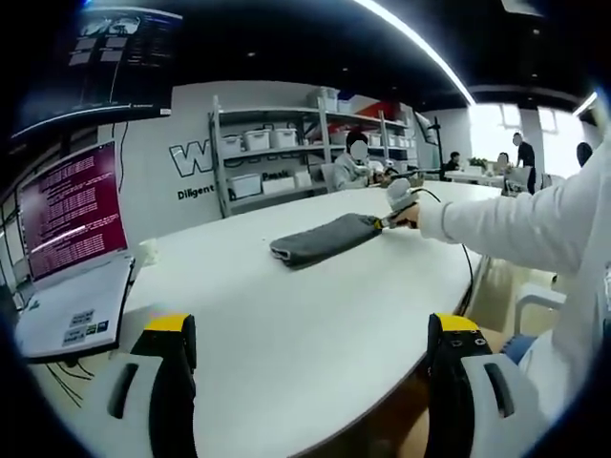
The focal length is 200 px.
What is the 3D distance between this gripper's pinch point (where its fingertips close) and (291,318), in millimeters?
210

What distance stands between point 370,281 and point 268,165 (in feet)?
9.47

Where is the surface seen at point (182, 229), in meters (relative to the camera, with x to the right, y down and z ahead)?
(-1.726, 0.000, 2.368)

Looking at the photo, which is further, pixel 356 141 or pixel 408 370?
pixel 356 141

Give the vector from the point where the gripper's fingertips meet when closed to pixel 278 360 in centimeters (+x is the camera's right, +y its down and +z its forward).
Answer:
(-3.9, 12.3, 10.2)

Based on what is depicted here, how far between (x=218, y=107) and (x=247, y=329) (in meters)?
2.33

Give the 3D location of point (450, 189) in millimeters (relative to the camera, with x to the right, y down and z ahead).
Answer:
(1096, -313, 1285)

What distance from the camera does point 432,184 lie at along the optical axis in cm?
159.1

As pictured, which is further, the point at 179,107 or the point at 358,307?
the point at 179,107

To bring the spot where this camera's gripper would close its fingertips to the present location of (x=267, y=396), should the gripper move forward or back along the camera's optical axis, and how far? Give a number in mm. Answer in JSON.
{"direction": "forward", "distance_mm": 46}

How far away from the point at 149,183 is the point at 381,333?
286.4cm

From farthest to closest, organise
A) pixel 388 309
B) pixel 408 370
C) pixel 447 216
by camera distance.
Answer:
1. pixel 447 216
2. pixel 388 309
3. pixel 408 370

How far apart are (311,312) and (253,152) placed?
7.321 ft

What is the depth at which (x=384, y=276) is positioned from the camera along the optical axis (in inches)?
15.42

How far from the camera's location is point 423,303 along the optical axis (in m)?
0.29

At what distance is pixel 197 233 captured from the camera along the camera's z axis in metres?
0.93

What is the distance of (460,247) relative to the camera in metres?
0.43

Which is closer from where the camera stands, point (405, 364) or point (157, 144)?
point (405, 364)

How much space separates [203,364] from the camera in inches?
8.30

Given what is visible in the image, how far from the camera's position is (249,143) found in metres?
2.14

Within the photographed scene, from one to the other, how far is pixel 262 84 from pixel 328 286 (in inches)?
132.97

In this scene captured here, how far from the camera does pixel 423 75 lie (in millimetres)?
2884

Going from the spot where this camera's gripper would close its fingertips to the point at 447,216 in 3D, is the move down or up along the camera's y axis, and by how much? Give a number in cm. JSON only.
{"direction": "up", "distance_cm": 7.8}

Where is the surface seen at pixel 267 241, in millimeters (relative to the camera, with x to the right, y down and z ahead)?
(-143, 42, 679)

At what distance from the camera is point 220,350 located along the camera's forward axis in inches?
9.47

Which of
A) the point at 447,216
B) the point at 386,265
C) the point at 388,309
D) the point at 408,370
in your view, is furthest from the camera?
the point at 386,265

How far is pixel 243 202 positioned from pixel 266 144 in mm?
757
